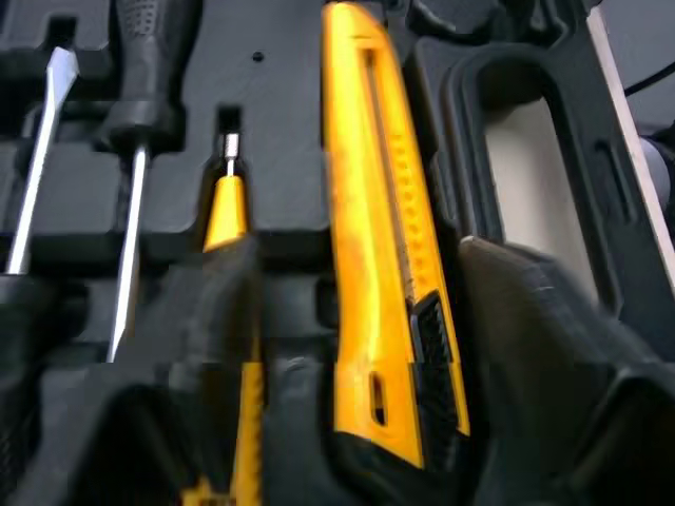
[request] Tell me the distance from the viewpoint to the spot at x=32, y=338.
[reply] The spot at x=32, y=338 has a depth from the camera of 10.3 centimeters.
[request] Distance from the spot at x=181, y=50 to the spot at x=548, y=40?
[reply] A string stretched from the spot at x=548, y=40 to the spot at x=181, y=50 would measure 12.4 centimeters.
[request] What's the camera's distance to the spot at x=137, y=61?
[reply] The distance between the lens and the spot at x=137, y=61 is 12.9 centimeters.
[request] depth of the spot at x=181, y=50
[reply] The z-distance from the camera to the spot at x=181, y=50 is 13.6 centimeters.
